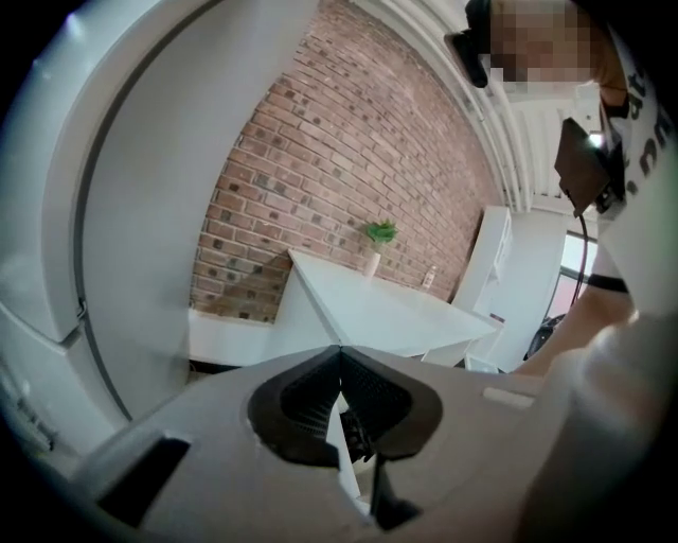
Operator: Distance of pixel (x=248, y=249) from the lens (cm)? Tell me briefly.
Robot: The distance between the lens and pixel (x=248, y=249) is 62.2 cm.
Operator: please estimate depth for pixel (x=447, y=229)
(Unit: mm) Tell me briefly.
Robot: The depth of pixel (x=447, y=229) is 1255 mm.
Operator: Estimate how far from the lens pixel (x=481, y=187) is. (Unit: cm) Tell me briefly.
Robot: The distance between the lens and pixel (x=481, y=187) is 141.4 cm.
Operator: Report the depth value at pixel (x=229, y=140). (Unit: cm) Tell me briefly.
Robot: The depth of pixel (x=229, y=140) is 37.1 cm.
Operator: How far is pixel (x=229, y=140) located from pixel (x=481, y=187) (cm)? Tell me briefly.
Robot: The 3D distance between pixel (x=229, y=140) and pixel (x=481, y=187) comes to 233.2 cm.
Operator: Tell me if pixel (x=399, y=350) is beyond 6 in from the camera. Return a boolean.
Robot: true
